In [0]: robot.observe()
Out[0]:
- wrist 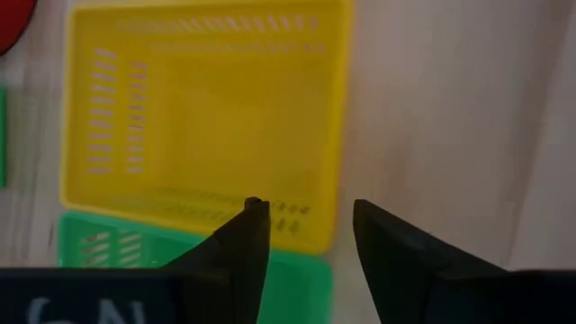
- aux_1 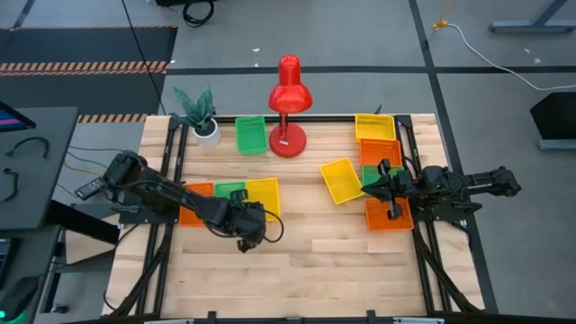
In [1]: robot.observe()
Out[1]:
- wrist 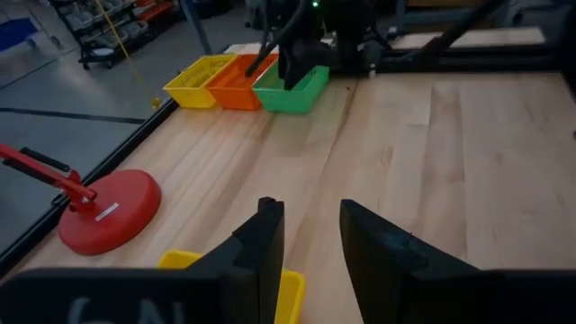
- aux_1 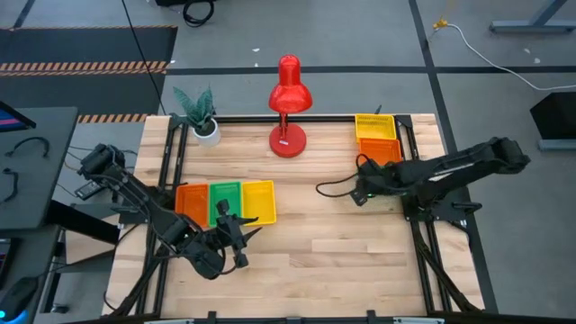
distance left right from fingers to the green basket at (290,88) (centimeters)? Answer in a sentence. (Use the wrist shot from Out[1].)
In the left-right direction, the green basket at (290,88) is displaced from the claw by 1.2 cm left.

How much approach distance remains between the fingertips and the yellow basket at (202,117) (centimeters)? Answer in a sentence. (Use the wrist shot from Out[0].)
In the gripper's forward direction, the gap from the tips to the yellow basket at (202,117) measures 10.0 cm.

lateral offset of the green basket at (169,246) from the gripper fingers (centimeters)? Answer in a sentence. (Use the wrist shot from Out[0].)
Compared with the fingertips, the green basket at (169,246) sits off to the side by 9.7 cm left.

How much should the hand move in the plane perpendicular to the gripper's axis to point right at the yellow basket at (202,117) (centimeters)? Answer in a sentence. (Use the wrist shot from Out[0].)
In its own frame, the gripper should go toward the yellow basket at (202,117) by 7.0 cm left and 1.8 cm up.

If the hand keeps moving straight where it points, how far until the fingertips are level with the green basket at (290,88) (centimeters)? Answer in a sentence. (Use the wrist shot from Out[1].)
The axial distance from the jaws to the green basket at (290,88) is 39.4 cm.

